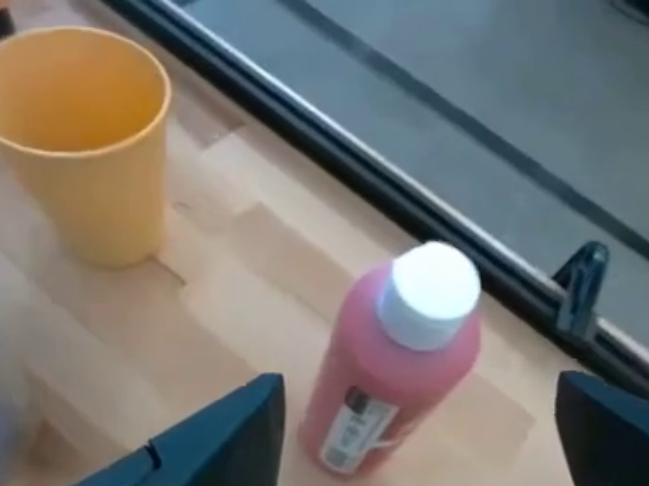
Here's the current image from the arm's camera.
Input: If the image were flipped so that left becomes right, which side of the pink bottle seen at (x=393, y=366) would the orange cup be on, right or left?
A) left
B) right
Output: B
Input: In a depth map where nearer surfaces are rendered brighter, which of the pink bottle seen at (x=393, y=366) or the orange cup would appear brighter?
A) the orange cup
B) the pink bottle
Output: B
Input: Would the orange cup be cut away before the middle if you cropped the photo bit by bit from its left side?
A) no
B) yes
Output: B
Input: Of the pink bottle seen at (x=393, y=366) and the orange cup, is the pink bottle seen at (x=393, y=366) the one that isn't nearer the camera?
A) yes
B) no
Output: B
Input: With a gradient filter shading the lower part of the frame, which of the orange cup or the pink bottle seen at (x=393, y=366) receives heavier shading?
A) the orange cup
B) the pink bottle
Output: B
